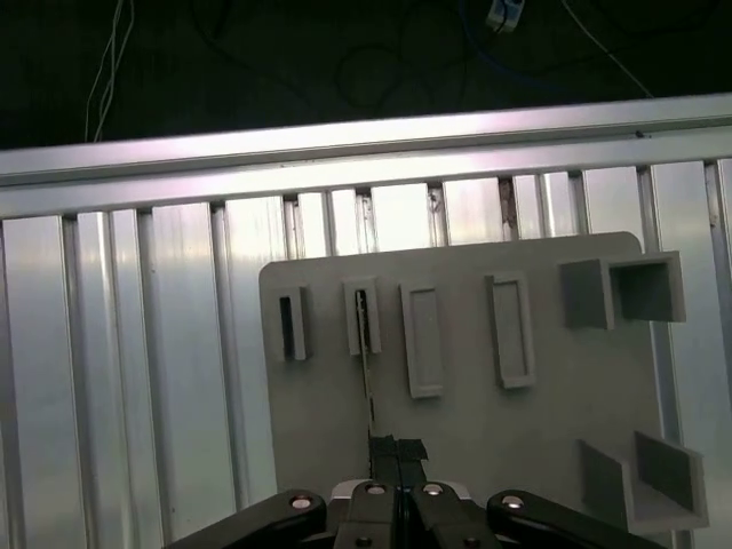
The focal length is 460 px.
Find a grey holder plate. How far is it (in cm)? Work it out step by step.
Position in the image: (486, 372)
Endpoints: (271, 413), (654, 380)
Span in the image = √((654 − 271)² + (413 − 380)²) = 384 px
Physical span ≈ 20.6 cm
Depth = focal length × physical span / span in the image = 460 × 20.6 / 384 = 24.7 cm
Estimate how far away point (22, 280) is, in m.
0.241
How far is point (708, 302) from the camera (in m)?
0.253
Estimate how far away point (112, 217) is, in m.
0.244
